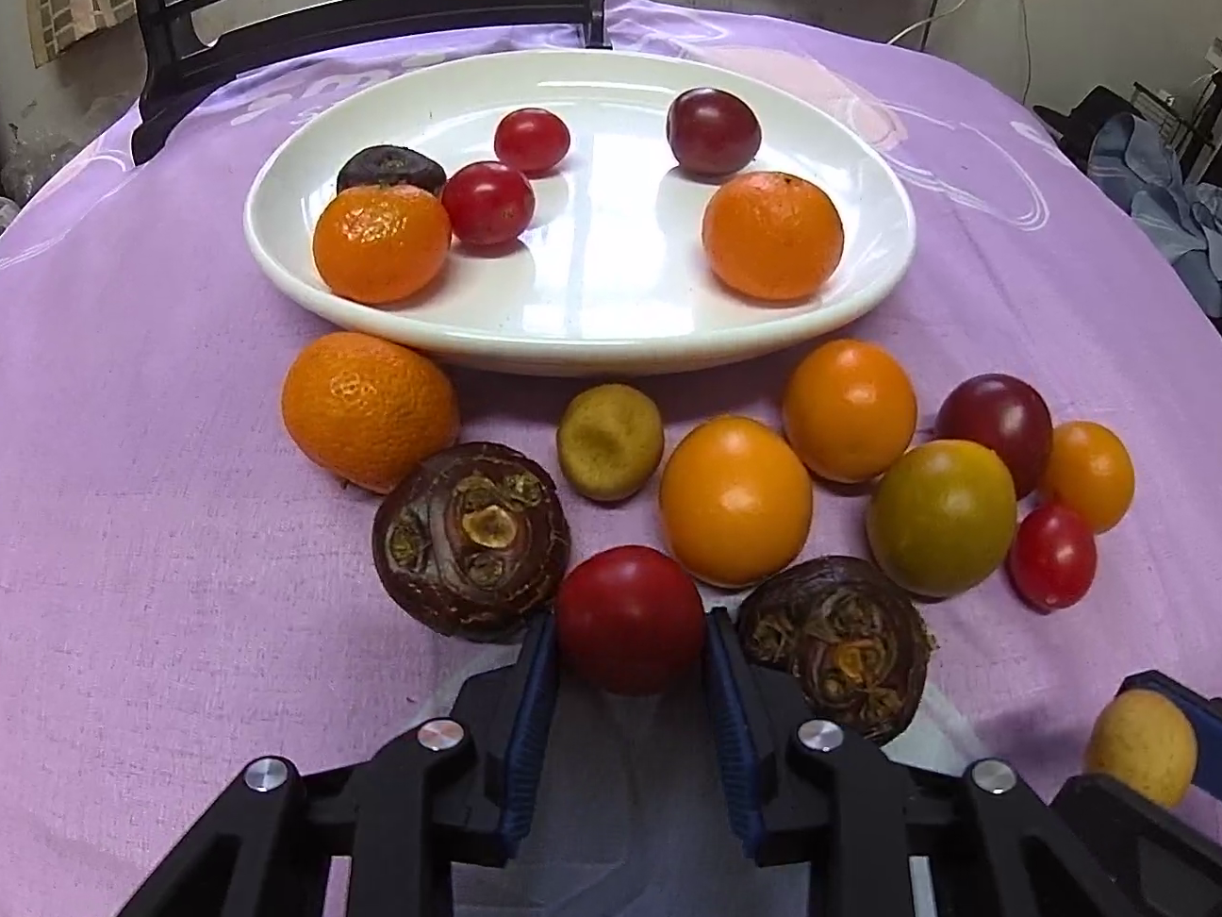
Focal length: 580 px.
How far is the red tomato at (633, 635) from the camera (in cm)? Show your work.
Real size ≈ 2.9 cm
Edge pixels: (619, 546), (643, 695)
Apparent size = √((643 - 619)² + (695 - 546)²) = 151 px
Distance = focal length × real size / apparent size = 580 × 2.9 / 151 = 11.1 cm
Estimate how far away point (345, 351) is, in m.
0.116
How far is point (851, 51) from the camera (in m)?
0.372
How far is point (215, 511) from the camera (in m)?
0.131
